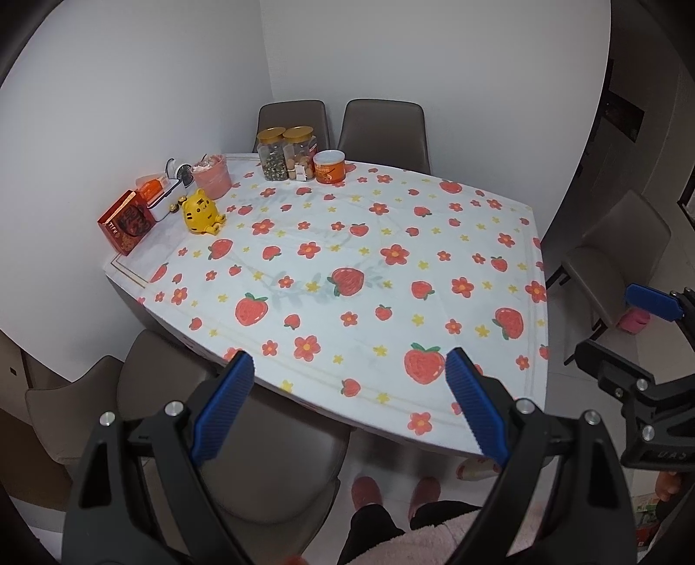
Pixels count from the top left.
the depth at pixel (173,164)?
84.1 centimeters.
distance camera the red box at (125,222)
65.2 centimeters.
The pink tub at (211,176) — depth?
76.4 centimeters.
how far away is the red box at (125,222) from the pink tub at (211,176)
34.9 centimeters.
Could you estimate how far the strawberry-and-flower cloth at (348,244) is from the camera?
65.4 centimeters.
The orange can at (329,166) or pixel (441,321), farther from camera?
The orange can at (329,166).
